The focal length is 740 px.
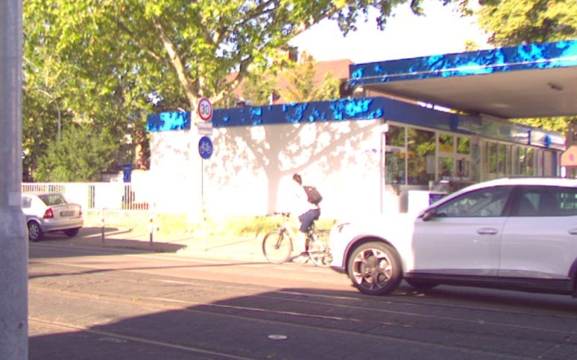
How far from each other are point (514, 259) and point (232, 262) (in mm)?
7449

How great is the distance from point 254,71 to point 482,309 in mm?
11737

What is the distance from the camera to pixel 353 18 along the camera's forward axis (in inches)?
883

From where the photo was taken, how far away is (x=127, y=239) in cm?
2118

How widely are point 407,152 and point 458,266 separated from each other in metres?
17.4

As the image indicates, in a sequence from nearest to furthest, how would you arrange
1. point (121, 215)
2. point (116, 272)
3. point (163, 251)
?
point (116, 272), point (163, 251), point (121, 215)

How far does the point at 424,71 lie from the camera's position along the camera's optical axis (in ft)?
78.4

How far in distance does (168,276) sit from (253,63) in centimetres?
1140

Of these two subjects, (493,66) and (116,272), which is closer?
(116,272)

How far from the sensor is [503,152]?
37.6m

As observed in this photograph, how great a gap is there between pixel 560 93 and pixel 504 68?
724 cm

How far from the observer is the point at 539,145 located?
1640 inches

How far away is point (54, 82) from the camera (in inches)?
2088

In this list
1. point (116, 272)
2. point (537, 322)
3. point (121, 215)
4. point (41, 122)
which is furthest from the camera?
point (41, 122)

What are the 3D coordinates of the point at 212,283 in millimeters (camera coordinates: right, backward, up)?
(-1095, -10711, -1443)

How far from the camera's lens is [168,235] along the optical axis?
72.2 ft

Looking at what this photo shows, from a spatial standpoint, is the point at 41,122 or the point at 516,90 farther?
the point at 41,122

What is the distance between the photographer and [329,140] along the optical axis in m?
25.6

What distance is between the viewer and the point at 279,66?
20.1m

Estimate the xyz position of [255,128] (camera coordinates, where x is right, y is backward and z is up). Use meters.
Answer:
(-1.26, -27.02, 1.80)

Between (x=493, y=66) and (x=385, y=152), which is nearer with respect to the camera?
(x=493, y=66)

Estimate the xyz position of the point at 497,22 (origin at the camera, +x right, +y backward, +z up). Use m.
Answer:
(13.92, -55.37, 10.53)

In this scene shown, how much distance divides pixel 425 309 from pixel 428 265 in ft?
3.17
